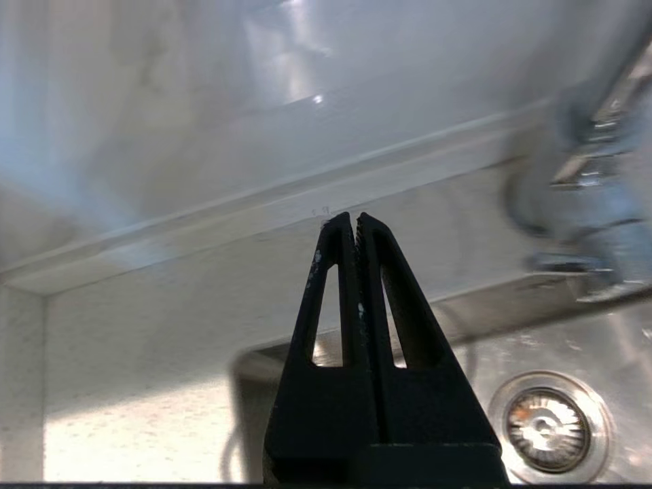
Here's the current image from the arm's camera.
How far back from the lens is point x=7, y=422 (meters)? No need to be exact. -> 0.33 m
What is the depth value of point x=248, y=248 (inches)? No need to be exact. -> 15 in
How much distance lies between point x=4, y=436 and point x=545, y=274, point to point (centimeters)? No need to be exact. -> 43 cm
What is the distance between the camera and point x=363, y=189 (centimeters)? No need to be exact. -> 37 cm
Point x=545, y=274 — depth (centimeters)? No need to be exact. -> 32 cm
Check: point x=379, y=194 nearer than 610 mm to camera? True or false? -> true
